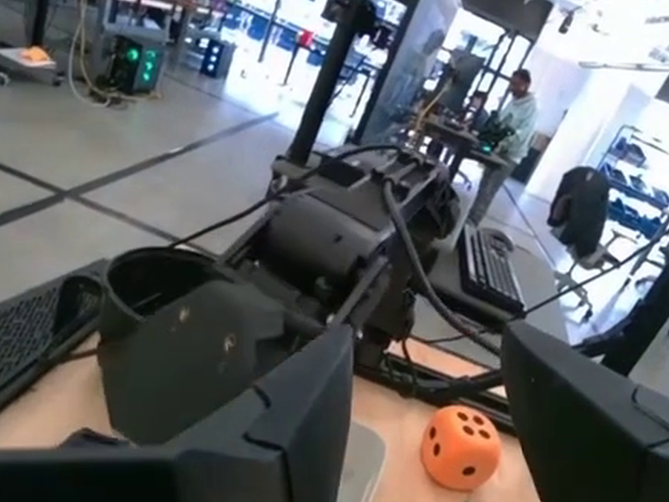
**Estimate the extra distance from the camera to the spot at pixel (655, 285) compared with the spot at pixel (521, 398). Answer in a sentence.**
The spot at pixel (655, 285) sits 59.4 cm further back.

**Tell me how far into the scene the spot at pixel (25, 363) sits, measured from the camera. Answer in a sentence.**
It's 57.0 cm away.

**Tell me the distance from the camera to the spot at pixel (628, 172). Tell me briefly.**
Approximately 473.0 cm.

**In terms of depth, which comes first from the camera: the spot at pixel (135, 182) or the spot at pixel (531, 288)? Answer in a sentence.**
The nearer one is the spot at pixel (531, 288).

**distance camera the spot at pixel (22, 394)
Answer in a sentence.**
It's roughly 55.4 cm from the lens.

**Can you estimate how far the spot at pixel (135, 182) is from the spot at pixel (22, 394)? Tell me briefly.**
Around 287.0 cm.

